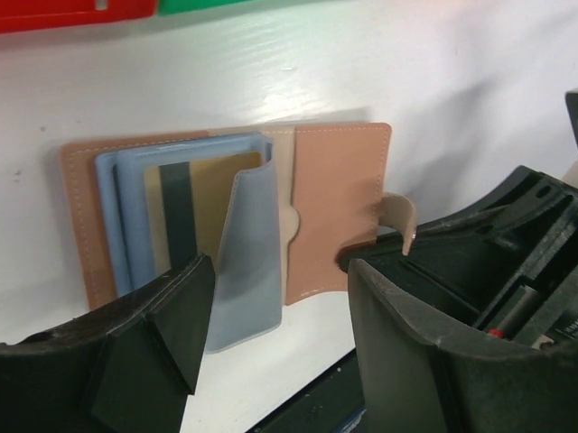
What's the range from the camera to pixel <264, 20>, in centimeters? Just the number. 17.3
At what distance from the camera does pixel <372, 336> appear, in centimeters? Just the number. 10.1
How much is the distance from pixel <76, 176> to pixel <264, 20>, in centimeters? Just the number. 10.2
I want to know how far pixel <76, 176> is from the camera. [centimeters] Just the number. 14.5
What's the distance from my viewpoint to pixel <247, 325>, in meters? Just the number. 0.182
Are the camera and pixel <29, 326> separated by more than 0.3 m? No
